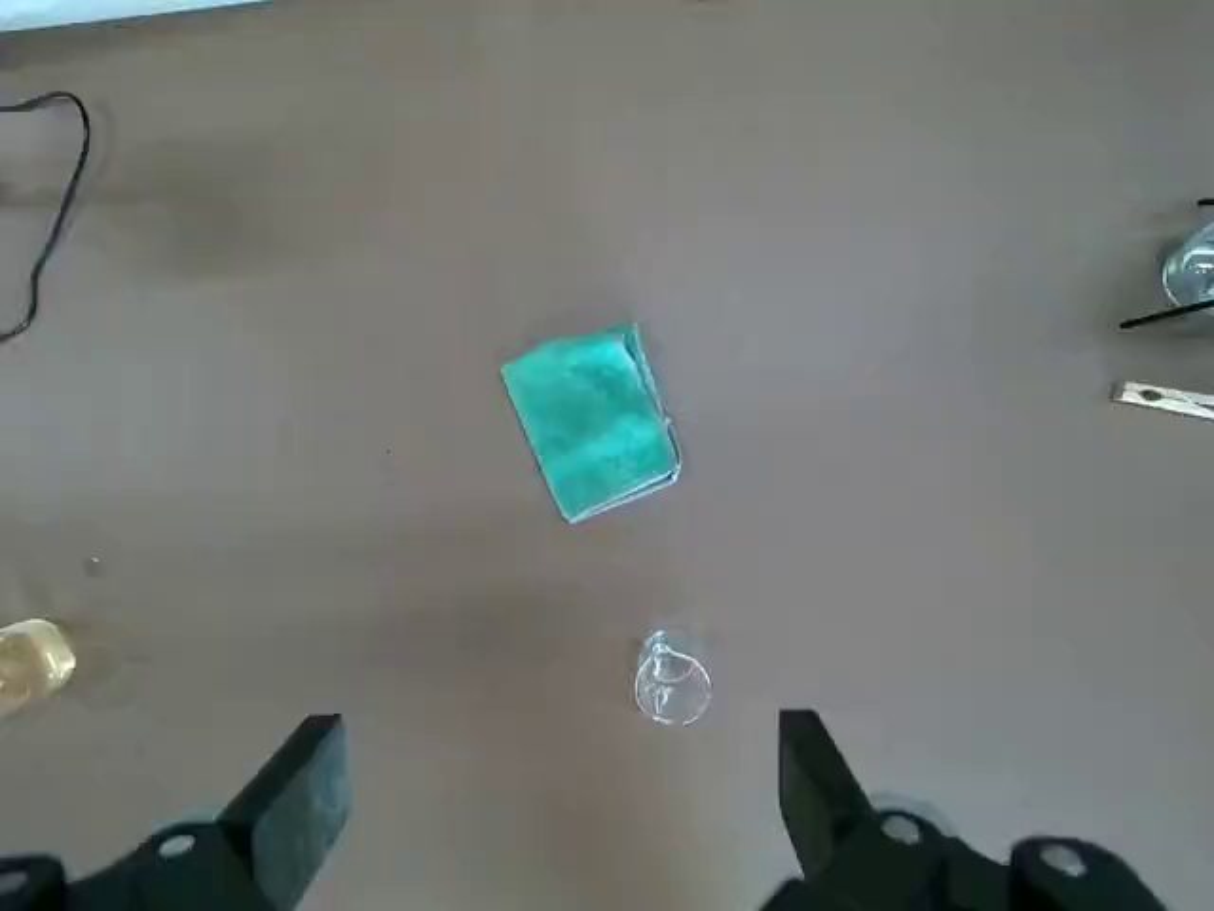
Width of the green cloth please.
11.6 centimetres
